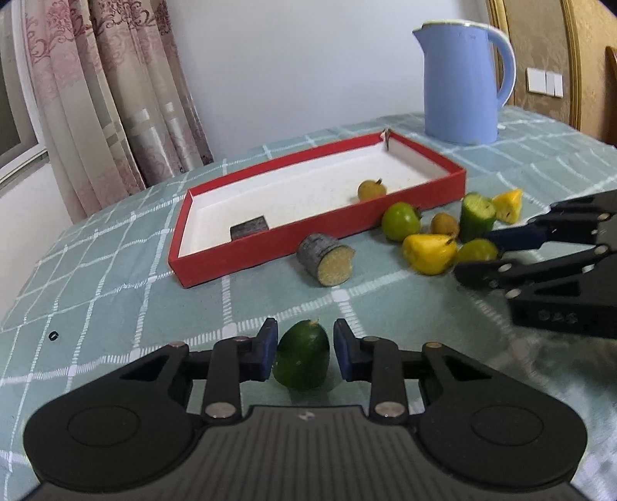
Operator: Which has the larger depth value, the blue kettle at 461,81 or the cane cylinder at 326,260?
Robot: the blue kettle
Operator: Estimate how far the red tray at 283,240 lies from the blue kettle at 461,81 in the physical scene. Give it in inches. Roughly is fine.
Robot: about 16 inches
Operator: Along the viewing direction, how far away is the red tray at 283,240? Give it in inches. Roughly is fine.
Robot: about 10 inches
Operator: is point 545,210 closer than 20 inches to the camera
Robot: yes
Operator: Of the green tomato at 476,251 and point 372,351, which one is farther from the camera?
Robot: the green tomato at 476,251
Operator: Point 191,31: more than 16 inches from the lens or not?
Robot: yes
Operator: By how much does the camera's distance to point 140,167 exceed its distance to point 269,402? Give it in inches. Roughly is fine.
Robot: about 26 inches
